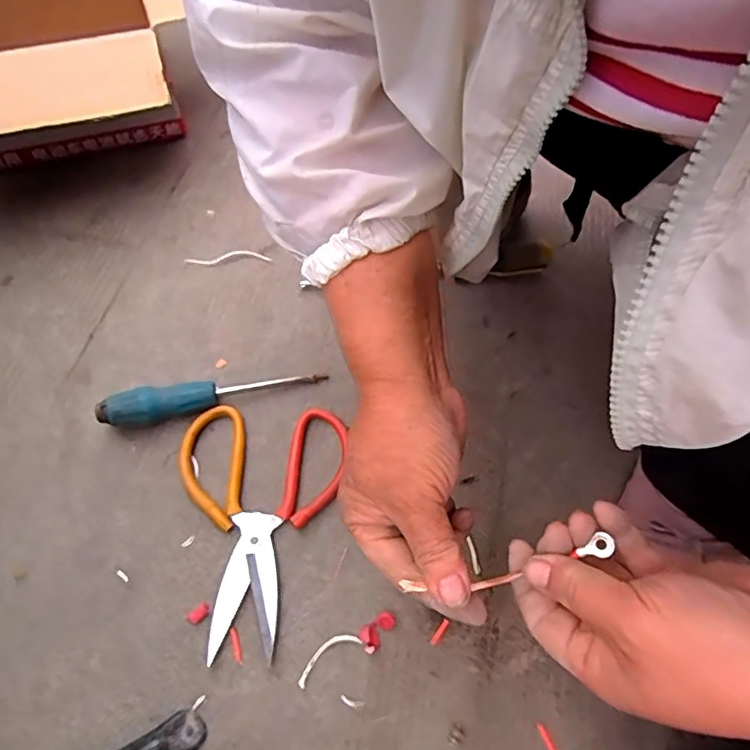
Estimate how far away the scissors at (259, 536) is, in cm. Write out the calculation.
Edge pixels: (210, 409), (210, 667)
Physical size across the line of sight ~ 20.6 cm
Size in the image = 667 - 409 = 258 px
Focal length ~ 550 px
Depth = focal length * physical size / size in the image = 550 * 20.6 / 258 = 43.9 cm
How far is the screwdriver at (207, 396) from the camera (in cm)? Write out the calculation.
Edge pixels: (95, 415), (327, 375)
Physical size across the line of sight ~ 20.7 cm
Size in the image = sqrt((327 - 95)**2 + (415 - 375)**2) = 235 px
Depth = focal length * physical size / size in the image = 550 * 20.7 / 235 = 48.4 cm
